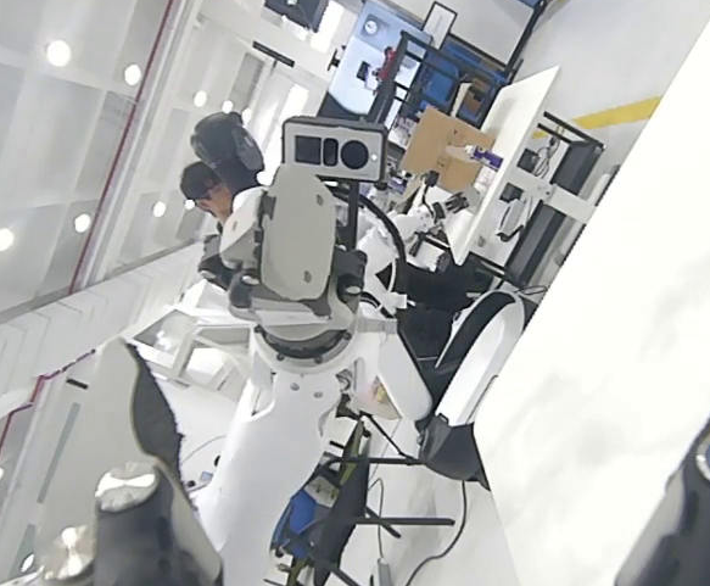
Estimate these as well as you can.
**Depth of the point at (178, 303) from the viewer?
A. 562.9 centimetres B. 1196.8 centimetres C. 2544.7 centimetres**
A

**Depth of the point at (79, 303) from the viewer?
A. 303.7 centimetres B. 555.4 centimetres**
B

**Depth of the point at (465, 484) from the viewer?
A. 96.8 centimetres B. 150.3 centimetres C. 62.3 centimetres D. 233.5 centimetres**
D

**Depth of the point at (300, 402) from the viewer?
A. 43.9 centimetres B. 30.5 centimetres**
A

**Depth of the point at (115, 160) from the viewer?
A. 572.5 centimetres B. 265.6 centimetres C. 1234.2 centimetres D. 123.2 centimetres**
A

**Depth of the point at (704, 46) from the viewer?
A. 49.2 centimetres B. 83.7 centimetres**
A

